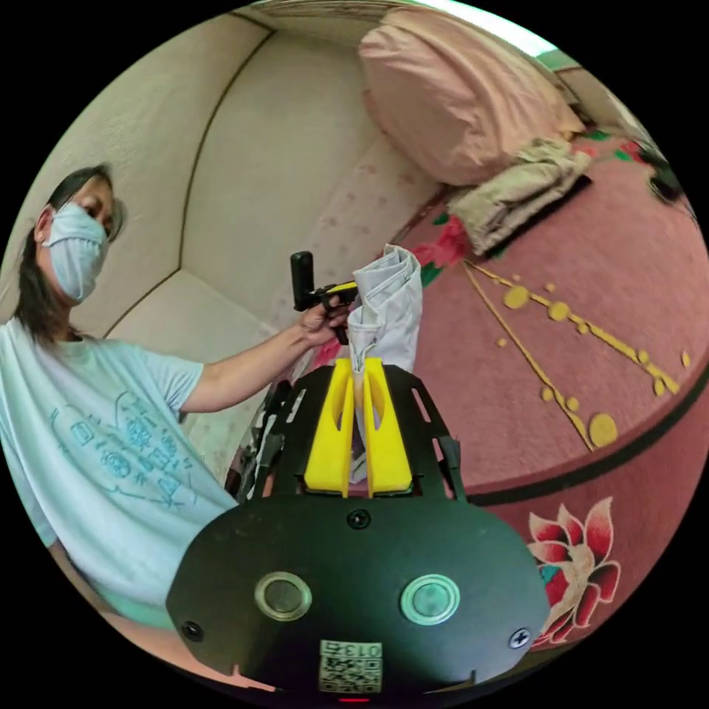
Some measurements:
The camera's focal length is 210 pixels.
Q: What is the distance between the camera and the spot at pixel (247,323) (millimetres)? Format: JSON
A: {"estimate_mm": 2287}
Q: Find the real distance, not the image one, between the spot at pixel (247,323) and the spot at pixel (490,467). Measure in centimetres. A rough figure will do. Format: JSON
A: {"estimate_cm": 262}
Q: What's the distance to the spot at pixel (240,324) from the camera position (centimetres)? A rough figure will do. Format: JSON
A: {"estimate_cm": 223}
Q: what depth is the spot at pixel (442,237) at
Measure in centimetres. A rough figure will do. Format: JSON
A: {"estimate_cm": 72}
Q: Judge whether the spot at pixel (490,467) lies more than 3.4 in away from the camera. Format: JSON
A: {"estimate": true}
